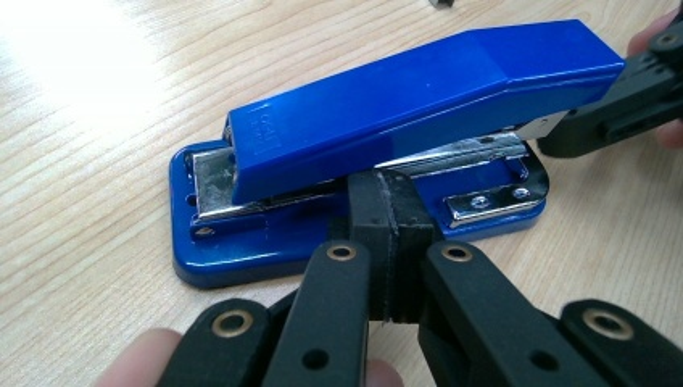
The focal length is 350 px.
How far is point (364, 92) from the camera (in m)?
0.092
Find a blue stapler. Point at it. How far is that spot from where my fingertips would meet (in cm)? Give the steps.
Where the fingertips would meet: pixel (373, 213), depth ≈ 11.2 cm
Blue stapler: pixel (430, 115), depth ≈ 8.7 cm
Ahead = object depth − fingertip depth = 8.7 − 11.2 = -2.5 cm
Right of the fingertips ≈ 1.2 cm
Down from the fingertips ≈ -2.6 cm
Straight-line distance = √(ahead² + right² + down²) = √((-2.5)² + 1.2² + (-2.6)²) = 3.8 cm
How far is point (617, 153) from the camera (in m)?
0.165
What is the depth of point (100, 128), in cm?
13.0
